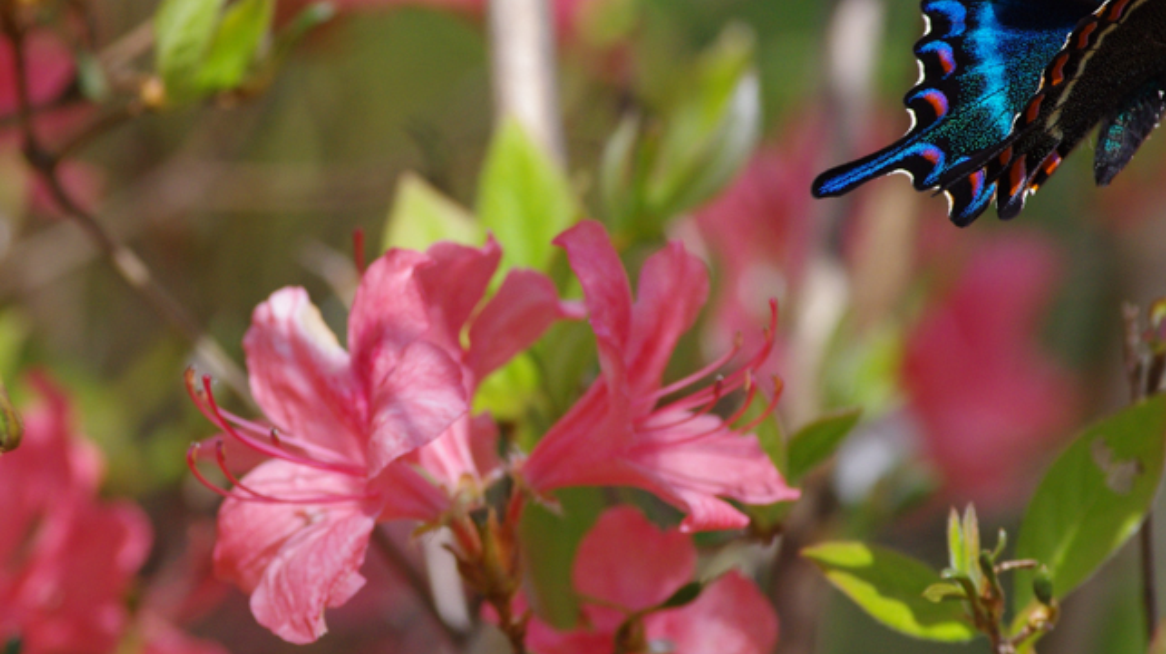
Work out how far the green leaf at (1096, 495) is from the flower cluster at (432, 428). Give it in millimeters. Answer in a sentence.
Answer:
The segment joining the green leaf at (1096, 495) and the flower cluster at (432, 428) has a length of 87 mm.
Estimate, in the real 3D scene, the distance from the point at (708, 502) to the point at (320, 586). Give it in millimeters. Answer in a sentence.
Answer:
As the crow flies, the point at (708, 502) to the point at (320, 586) is 48 mm.
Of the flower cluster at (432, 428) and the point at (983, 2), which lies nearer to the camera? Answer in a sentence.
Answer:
Of the flower cluster at (432, 428) and the point at (983, 2), nearest the camera position is the flower cluster at (432, 428).
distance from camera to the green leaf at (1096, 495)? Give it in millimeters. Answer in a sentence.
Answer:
The green leaf at (1096, 495) sits 297 mm from the camera.
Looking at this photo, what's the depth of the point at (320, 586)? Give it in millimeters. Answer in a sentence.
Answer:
Relative to the camera, the point at (320, 586) sits at a depth of 274 mm.
